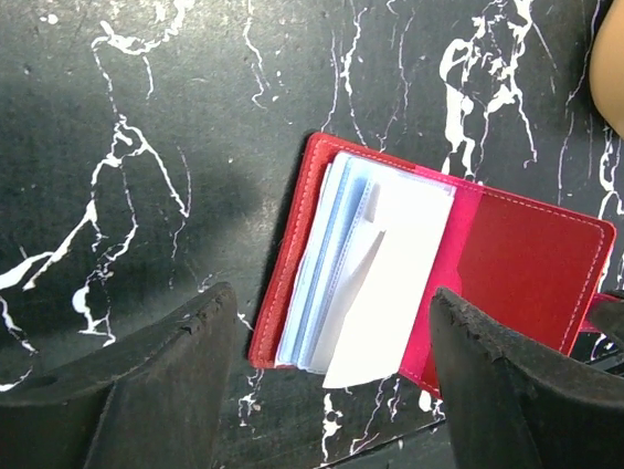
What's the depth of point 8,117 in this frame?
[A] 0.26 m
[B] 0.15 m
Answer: B
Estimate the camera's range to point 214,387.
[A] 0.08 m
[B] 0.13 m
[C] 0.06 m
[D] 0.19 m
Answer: B
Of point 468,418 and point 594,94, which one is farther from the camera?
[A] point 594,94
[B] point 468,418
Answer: A
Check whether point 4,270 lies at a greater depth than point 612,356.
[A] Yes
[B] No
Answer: B
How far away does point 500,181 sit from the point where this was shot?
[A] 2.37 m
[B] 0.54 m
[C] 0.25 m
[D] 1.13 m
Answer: C
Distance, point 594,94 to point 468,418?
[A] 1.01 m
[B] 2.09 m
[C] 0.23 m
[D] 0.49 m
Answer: C
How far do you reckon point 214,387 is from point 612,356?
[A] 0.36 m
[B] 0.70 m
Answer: A
